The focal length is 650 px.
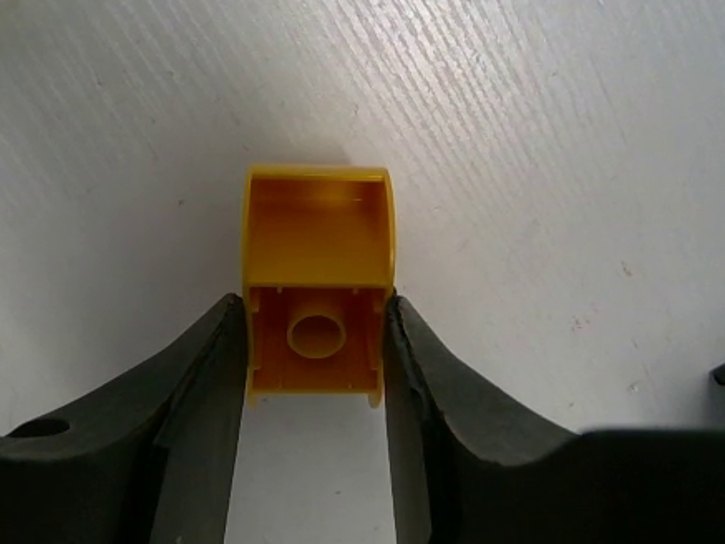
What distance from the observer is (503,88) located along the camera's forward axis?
176 millimetres

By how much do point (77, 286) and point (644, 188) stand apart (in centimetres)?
16.6

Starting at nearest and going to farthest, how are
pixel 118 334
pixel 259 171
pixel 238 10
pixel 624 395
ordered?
pixel 259 171, pixel 238 10, pixel 118 334, pixel 624 395

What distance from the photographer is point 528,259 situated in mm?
193

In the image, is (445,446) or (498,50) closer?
(445,446)

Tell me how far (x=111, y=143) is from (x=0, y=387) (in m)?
0.082

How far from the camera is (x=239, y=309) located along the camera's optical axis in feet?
0.446

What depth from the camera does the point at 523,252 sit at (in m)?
0.192

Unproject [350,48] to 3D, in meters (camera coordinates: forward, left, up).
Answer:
(0.169, 0.003, 0.059)

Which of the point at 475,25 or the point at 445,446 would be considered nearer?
the point at 445,446

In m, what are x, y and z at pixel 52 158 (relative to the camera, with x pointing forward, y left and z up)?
(0.171, 0.084, 0.031)

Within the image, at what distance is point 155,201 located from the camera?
177 millimetres

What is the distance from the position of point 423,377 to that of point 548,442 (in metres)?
0.028

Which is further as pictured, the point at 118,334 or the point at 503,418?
the point at 118,334

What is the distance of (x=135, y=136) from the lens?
171 mm

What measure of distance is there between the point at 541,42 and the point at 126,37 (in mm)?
110

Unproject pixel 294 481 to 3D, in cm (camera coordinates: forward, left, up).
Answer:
(21.0, 2.2, -6.7)

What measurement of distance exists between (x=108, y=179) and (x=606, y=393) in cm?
16.4

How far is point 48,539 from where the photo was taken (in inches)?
2.13

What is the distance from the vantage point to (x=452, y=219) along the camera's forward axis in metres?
0.187

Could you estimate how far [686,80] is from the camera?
0.180 metres

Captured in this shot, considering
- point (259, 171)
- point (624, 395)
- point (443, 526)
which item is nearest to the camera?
point (443, 526)

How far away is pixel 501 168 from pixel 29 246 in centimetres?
13.5
